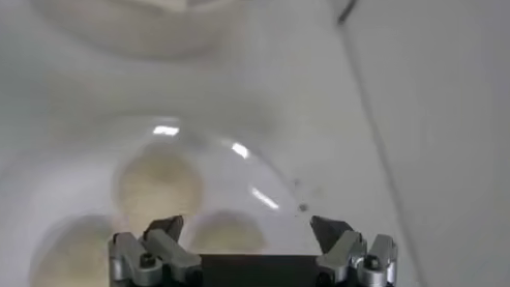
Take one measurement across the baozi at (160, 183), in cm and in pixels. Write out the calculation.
Real size ≈ 8.3 cm
Edges: (115, 198), (196, 172)
Size in the image = √((196 - 115)² + (198 - 172)²) = 85 px
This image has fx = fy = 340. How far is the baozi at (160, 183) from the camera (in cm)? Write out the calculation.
Distance from the camera = focal length · real size / size in the image = 340 · 8.3 / 85 = 33.2 cm
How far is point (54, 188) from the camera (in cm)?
30.4
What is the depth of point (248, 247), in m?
0.34
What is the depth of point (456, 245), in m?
0.40
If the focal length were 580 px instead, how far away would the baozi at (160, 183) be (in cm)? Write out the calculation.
Distance from the camera = focal length · real size / size in the image = 580 · 8.3 / 85 = 56.6 cm
